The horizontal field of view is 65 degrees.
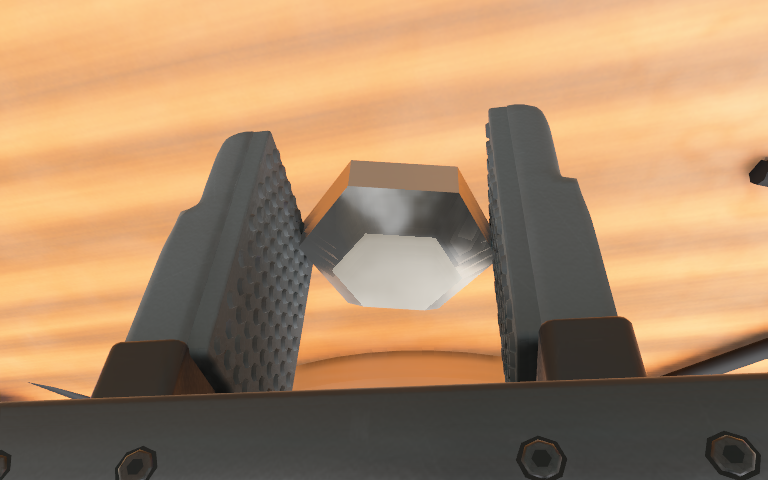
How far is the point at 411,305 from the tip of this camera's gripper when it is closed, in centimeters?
2.7

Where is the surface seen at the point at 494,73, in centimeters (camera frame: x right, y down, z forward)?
(4.6, -6.9, 25.2)

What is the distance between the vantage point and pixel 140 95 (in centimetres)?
26.8

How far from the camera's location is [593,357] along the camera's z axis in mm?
73

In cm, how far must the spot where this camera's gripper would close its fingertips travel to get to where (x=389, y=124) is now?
14.8

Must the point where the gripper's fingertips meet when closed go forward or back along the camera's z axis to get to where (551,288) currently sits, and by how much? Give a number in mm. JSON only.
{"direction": "back", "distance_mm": 49}

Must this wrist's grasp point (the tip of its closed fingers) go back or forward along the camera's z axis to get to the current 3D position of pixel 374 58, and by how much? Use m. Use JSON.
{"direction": "forward", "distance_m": 0.118}

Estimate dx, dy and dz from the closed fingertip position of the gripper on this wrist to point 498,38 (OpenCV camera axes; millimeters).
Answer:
(44, -69, 110)

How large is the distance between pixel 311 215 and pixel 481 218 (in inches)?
1.48

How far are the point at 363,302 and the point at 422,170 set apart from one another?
0.111ft

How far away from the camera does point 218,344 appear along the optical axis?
3.44 inches

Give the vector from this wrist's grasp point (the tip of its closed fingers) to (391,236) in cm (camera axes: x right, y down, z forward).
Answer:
(0.0, 1.0, -1.0)

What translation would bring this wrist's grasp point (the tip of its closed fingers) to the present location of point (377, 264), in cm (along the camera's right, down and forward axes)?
(-0.3, 1.6, -0.3)

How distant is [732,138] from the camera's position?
27.0 centimetres

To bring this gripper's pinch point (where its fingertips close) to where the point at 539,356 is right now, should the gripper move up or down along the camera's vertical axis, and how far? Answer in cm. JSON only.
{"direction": "down", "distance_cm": 2.6}

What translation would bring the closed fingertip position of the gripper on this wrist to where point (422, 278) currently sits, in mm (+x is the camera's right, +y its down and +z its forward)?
(7, 19, -1)

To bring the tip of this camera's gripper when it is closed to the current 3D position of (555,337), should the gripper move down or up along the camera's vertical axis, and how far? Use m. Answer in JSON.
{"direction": "down", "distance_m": 0.023}

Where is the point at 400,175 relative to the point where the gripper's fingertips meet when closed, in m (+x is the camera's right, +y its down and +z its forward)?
(0.002, -0.002, -0.008)

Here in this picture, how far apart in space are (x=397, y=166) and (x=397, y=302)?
32mm

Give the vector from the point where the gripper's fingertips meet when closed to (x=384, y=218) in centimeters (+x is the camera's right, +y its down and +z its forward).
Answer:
(-0.1, 0.7, -1.0)
